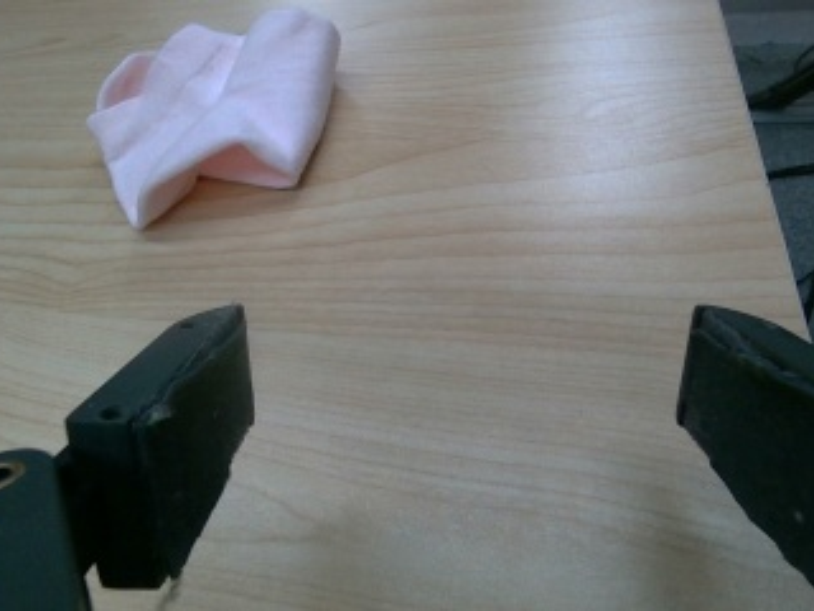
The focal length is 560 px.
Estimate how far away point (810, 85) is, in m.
1.155
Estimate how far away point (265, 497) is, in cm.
12.1
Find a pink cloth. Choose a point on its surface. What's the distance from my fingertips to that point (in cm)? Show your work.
Where the fingertips would meet: pixel (465, 337), depth ≈ 11.2 cm
Pink cloth: pixel (209, 105), depth ≈ 19.9 cm
Forward = object depth - fingertip depth = 19.9 - 11.2 = 8.7 cm
Right of the fingertips ≈ -8.5 cm
Down from the fingertips ≈ -7.8 cm
Distance = √(forward² + right² + down²) = √(8.7² + (-8.5)² + (-7.8)²) = 14.4 cm
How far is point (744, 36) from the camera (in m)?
1.370
